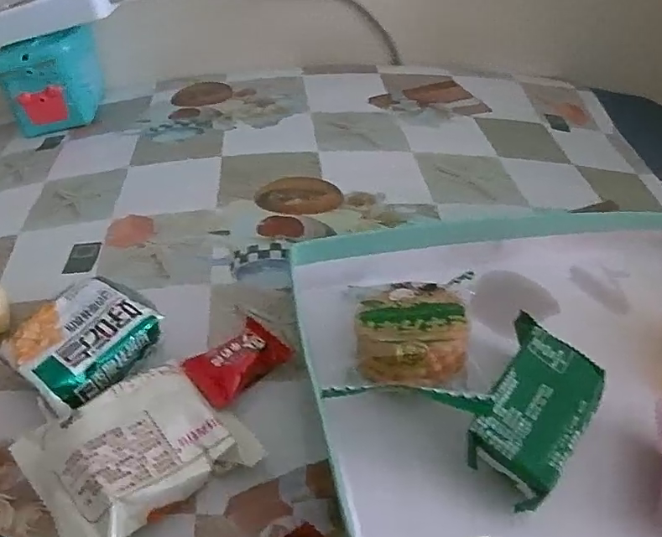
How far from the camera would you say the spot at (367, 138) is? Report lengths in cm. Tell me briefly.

The spot at (367, 138) has a depth from the camera of 37.5 cm.

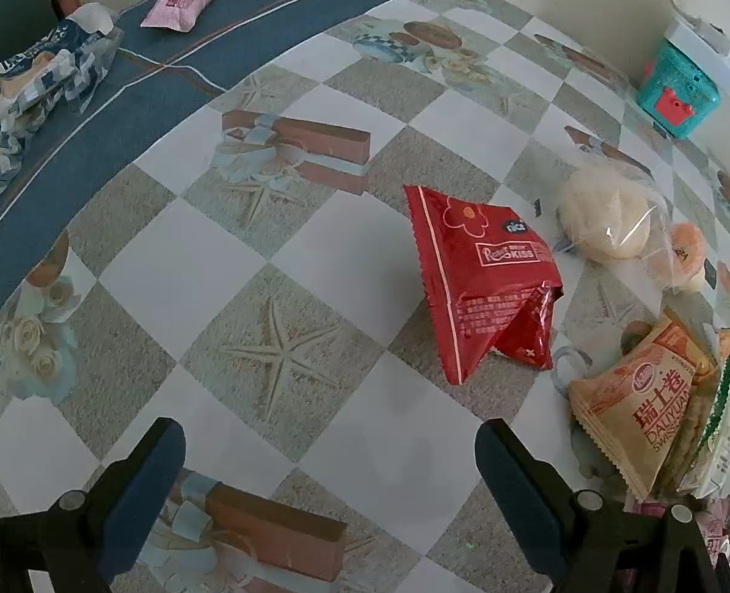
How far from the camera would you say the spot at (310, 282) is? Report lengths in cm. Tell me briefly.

The spot at (310, 282) has a depth from the camera of 16.8 cm.

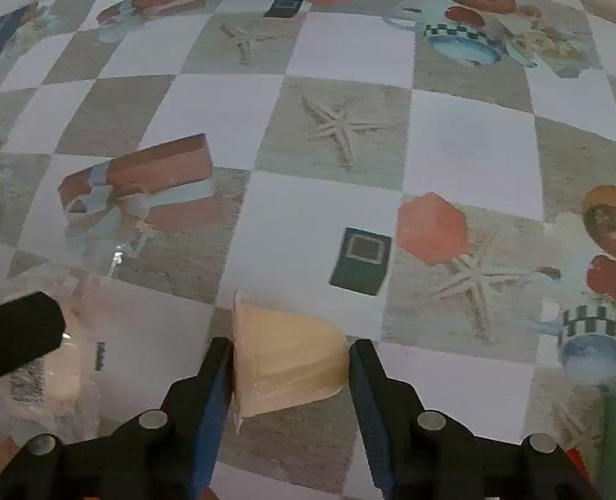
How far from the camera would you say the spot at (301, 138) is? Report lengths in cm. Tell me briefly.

The spot at (301, 138) has a depth from the camera of 17.3 cm.

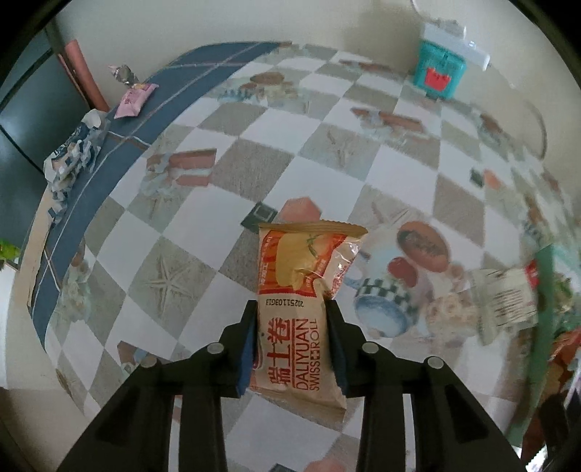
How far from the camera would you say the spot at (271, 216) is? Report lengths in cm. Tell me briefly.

The spot at (271, 216) has a depth from the camera of 17.2 cm.

